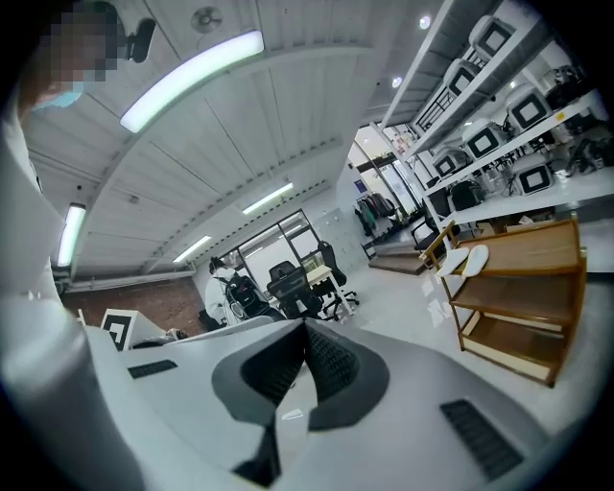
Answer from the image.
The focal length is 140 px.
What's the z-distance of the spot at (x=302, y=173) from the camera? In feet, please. I'd estimate 10.9 ft.
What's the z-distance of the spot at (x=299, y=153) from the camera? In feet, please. I'd estimate 8.5 ft.
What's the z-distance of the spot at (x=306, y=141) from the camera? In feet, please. I'd estimate 7.6 ft.
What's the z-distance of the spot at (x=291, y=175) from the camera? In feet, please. I'd estimate 10.5 ft.
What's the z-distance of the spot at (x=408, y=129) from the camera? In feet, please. I'd estimate 4.2 ft.
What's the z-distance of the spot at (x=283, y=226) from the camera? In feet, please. I'd estimate 15.4 ft.
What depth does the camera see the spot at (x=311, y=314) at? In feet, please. Depth: 5.8 ft.
